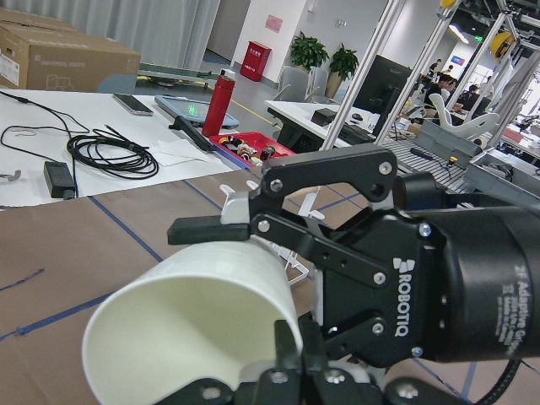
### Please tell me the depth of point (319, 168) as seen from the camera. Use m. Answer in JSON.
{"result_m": 0.166}

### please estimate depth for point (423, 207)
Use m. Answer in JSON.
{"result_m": 0.255}

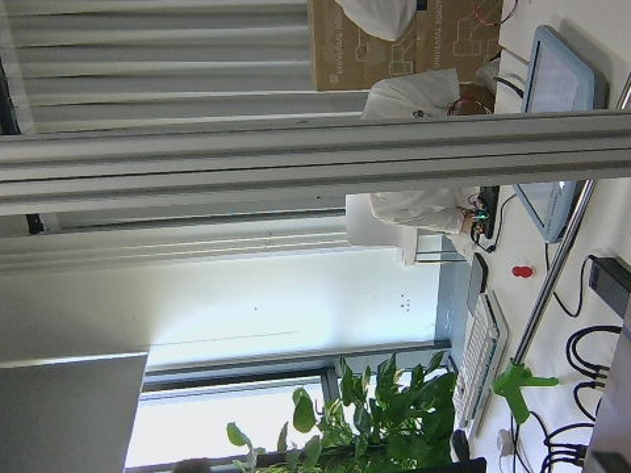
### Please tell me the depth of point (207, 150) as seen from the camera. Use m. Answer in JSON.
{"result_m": 0.527}

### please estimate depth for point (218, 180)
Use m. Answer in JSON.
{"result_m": 0.537}

